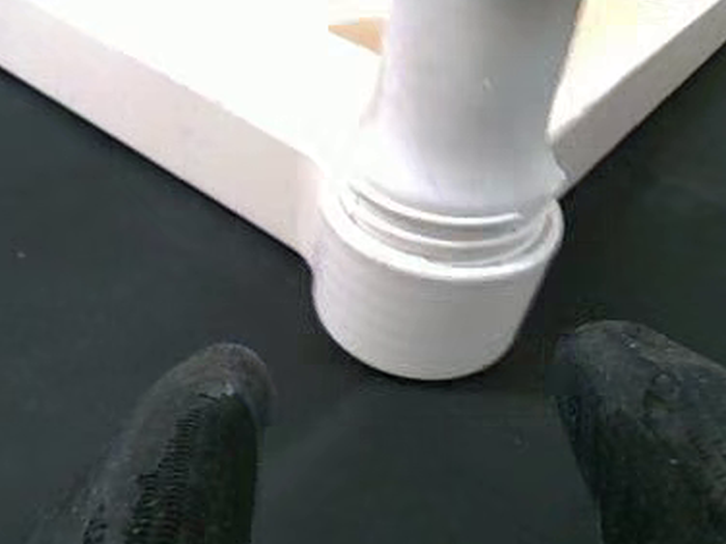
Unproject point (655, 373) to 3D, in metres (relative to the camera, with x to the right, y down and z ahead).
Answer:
(0.029, 0.010, 0.079)

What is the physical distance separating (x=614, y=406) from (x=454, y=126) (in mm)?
89

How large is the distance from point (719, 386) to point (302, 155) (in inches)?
5.80

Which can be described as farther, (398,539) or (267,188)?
(267,188)

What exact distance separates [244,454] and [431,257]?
0.099m

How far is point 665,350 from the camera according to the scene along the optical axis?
3.30 inches

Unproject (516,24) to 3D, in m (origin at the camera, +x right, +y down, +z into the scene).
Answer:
(0.027, -0.044, 0.139)

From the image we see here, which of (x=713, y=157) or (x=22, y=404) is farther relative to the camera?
(x=713, y=157)

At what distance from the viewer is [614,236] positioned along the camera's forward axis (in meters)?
0.259

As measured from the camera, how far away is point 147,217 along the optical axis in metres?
0.225

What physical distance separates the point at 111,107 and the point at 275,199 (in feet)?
0.229

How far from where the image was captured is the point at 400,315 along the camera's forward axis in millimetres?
185

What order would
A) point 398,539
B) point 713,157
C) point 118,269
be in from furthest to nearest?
point 713,157
point 118,269
point 398,539

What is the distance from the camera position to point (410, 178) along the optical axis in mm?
168

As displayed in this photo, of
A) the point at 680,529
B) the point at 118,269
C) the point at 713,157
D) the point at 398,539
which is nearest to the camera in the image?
the point at 680,529

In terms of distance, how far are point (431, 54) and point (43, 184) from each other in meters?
0.135

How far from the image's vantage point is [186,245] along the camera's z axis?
0.218 metres

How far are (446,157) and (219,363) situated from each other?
89mm

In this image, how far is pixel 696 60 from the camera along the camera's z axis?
338 mm

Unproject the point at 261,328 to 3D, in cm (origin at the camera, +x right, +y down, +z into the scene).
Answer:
(-2.6, 1.5, 20.2)

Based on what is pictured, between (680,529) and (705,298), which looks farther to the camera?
(705,298)

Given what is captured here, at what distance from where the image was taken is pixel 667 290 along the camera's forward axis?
0.794ft

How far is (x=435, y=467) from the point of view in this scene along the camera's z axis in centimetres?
18.0
